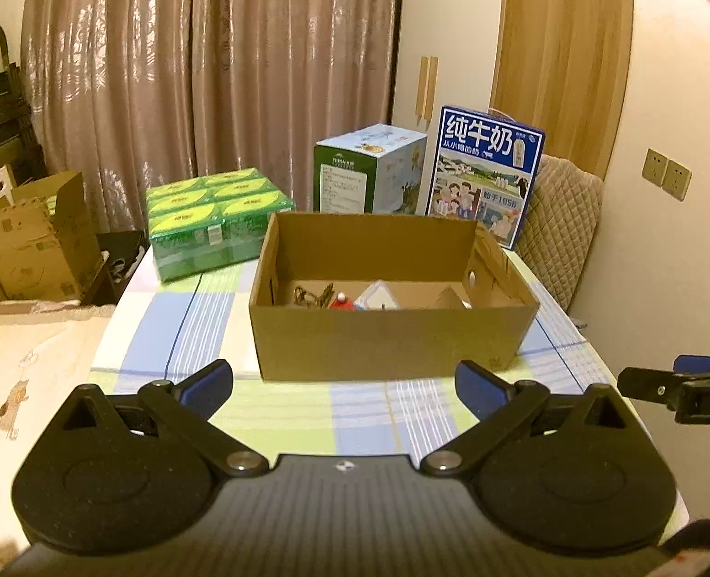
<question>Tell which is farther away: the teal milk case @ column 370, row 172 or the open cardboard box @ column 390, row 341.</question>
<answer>It's the teal milk case.</answer>
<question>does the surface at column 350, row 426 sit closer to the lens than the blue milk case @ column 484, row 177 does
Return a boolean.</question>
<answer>true</answer>
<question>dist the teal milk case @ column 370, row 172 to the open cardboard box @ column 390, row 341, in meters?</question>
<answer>The distance is about 0.298 meters.</answer>
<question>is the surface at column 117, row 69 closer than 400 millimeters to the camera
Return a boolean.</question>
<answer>false</answer>
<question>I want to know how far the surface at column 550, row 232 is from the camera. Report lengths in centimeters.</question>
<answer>The camera is 83.7 centimeters from the surface at column 550, row 232.</answer>
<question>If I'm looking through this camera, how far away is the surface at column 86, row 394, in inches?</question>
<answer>Looks like 2.7 inches.</answer>
